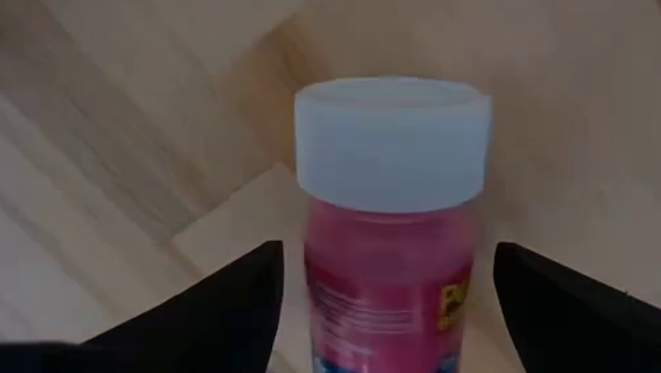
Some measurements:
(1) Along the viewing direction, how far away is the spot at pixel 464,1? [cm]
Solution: Roughly 9.7cm from the viewpoint.
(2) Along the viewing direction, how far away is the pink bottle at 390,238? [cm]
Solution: Roughly 8.5cm from the viewpoint.
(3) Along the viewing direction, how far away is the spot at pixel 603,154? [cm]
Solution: Roughly 10.8cm from the viewpoint.
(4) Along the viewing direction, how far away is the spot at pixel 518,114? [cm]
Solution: Roughly 10.6cm from the viewpoint.
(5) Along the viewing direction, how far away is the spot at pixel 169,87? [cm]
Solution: Roughly 11.0cm from the viewpoint.
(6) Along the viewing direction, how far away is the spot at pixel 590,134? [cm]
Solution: Roughly 10.6cm from the viewpoint.
